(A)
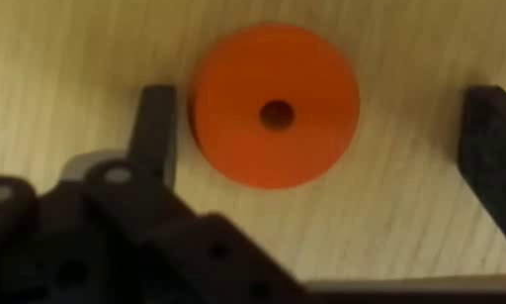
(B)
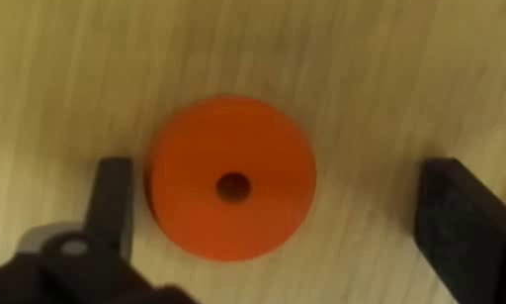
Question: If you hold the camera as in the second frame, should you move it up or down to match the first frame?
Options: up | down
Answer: down

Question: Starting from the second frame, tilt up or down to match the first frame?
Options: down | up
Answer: down

